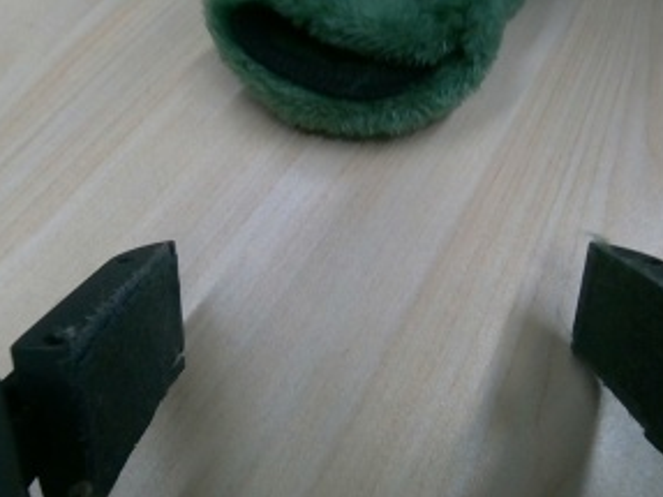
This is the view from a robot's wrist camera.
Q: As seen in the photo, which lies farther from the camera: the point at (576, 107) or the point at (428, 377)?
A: The point at (576, 107)
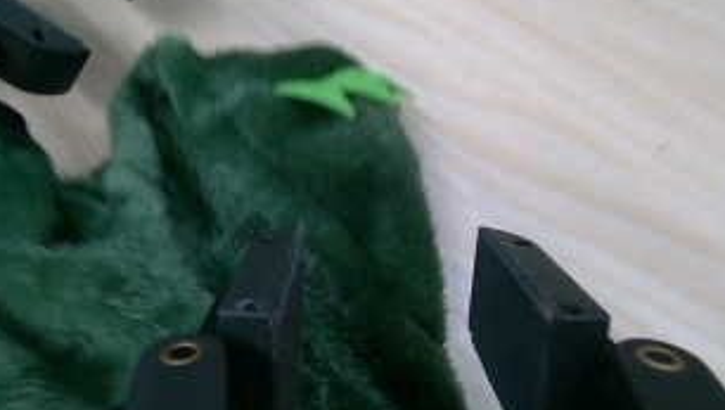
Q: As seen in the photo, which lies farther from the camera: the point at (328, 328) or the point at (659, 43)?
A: The point at (659, 43)
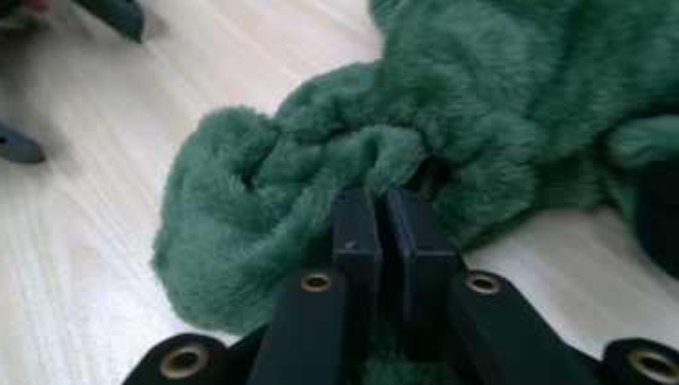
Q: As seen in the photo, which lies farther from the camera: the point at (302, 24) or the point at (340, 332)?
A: The point at (302, 24)
